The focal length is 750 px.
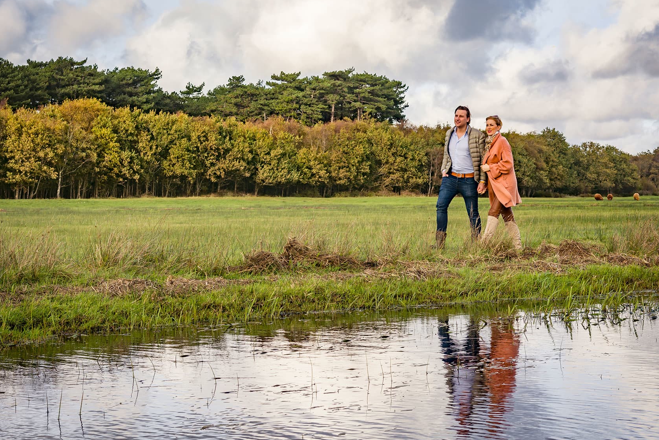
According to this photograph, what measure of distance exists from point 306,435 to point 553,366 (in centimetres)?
266

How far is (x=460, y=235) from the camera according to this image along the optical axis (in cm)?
1860

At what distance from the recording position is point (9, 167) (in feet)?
224

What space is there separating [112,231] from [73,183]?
6793 cm

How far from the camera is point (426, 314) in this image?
912 centimetres

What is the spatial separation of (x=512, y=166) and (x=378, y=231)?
6.67 m

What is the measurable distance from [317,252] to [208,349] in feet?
18.7

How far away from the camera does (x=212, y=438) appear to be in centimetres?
430

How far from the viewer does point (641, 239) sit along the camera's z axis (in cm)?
1469

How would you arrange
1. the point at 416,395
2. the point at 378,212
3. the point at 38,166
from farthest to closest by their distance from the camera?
1. the point at 38,166
2. the point at 378,212
3. the point at 416,395

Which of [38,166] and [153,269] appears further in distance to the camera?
[38,166]

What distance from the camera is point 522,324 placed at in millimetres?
8345

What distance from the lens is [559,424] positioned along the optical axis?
4404 millimetres

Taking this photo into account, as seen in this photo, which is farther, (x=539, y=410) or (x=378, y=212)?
(x=378, y=212)

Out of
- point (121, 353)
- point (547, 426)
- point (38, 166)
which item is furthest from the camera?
point (38, 166)

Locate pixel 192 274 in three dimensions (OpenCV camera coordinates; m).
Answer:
(-2.00, 0.79, 11.05)

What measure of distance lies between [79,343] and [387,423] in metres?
4.07

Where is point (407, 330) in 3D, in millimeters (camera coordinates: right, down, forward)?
(826, 1171, 7897)

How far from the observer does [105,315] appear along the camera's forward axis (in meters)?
8.36

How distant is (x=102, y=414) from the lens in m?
4.85

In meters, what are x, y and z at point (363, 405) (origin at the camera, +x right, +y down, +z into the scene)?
(0.22, 1.22, 4.94)

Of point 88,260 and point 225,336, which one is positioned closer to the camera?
point 225,336

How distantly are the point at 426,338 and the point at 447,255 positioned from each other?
5986 mm
